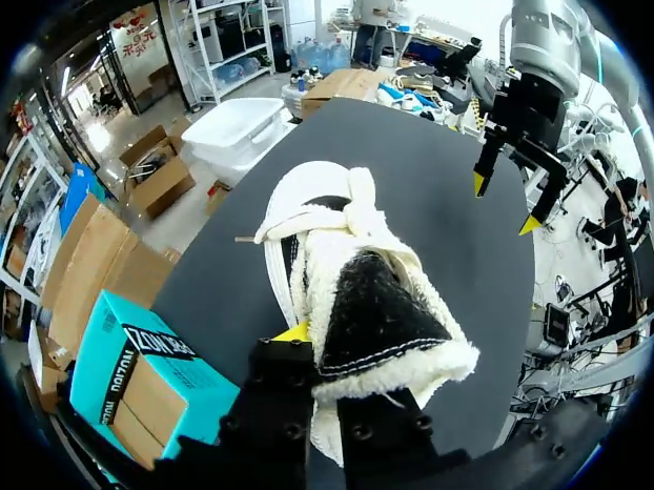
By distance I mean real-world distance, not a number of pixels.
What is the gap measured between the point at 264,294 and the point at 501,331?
42.1 centimetres

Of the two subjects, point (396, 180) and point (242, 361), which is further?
point (396, 180)

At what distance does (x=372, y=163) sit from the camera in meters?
0.475

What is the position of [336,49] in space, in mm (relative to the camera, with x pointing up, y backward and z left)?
(2171, -1766, -116)

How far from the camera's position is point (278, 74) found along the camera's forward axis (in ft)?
8.731

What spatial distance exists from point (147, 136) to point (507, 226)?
222.1cm

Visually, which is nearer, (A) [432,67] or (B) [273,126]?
(B) [273,126]

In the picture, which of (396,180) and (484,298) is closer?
(484,298)

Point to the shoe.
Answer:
(345,269)

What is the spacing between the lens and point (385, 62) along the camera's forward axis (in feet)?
8.140

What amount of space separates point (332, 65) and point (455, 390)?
2855 millimetres

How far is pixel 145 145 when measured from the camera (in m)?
1.259

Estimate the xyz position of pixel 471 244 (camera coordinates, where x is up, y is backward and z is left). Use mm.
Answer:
(-1, -369, -282)

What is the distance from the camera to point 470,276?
33.9cm

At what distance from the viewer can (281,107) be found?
0.697 m

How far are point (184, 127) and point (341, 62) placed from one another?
1.877 metres

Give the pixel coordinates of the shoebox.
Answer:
(134, 375)

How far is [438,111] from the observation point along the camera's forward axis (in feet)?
2.984

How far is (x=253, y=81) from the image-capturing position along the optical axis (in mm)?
2579
